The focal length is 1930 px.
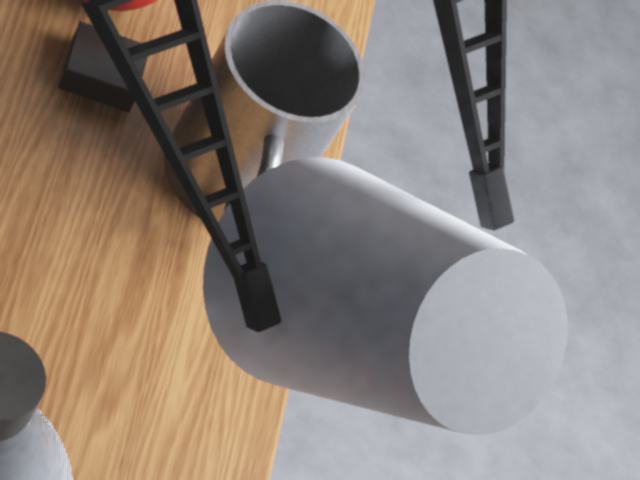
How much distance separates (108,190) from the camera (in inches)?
39.89

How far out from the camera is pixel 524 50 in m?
2.233

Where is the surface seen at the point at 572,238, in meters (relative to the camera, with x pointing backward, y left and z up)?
(-2.110, -0.277, 0.002)

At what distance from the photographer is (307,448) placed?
1.849 meters

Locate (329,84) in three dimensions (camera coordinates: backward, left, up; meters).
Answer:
(-1.009, -0.005, 0.081)

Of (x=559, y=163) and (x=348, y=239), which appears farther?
(x=559, y=163)

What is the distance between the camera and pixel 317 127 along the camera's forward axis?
0.955 metres

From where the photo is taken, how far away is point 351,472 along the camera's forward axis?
1.853 meters

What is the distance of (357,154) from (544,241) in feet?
0.743

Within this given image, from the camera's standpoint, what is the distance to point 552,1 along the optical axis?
229.3cm

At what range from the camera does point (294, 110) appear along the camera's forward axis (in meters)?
1.041

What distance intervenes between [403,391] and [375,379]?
0.013 meters

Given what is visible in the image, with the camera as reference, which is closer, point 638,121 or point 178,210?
point 178,210

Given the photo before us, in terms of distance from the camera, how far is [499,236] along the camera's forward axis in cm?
207.4

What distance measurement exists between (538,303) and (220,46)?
0.407 meters

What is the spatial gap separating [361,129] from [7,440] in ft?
4.954

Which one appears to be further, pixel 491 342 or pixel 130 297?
pixel 130 297
